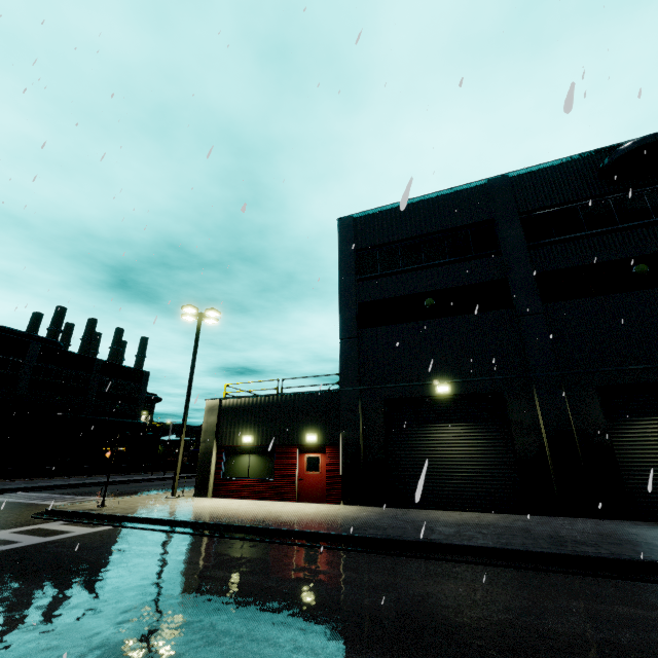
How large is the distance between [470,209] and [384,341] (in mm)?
8032

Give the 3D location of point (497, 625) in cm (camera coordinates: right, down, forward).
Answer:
(235, 414, 459)

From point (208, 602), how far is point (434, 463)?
10.5 meters

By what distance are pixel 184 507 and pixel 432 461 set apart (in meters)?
10.3

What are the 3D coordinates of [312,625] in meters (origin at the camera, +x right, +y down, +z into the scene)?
(-0.24, 4.15, 4.60)

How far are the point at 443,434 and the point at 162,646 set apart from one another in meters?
12.0

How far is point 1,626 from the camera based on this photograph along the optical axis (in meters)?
4.58

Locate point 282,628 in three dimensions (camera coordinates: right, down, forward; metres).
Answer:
(-0.64, 4.12, 4.52)

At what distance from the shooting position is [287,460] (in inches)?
619

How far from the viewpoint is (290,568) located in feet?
22.9

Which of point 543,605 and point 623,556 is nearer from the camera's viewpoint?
point 543,605

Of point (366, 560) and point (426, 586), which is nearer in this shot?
point (426, 586)

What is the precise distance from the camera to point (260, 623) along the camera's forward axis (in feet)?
15.3

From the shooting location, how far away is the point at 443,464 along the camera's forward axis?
13.5 metres

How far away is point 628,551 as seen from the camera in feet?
23.5

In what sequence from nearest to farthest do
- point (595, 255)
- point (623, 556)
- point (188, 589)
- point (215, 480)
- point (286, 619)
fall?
1. point (286, 619)
2. point (188, 589)
3. point (623, 556)
4. point (595, 255)
5. point (215, 480)

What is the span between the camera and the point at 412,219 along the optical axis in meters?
17.6

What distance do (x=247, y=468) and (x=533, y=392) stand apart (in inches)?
528

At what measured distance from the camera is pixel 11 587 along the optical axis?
5.95 m

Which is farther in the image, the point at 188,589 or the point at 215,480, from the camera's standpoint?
the point at 215,480

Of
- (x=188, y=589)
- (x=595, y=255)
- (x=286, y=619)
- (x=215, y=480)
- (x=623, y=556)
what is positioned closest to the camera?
(x=286, y=619)

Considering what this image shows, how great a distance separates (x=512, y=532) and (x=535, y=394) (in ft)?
18.5

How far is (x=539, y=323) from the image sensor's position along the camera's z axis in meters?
13.5
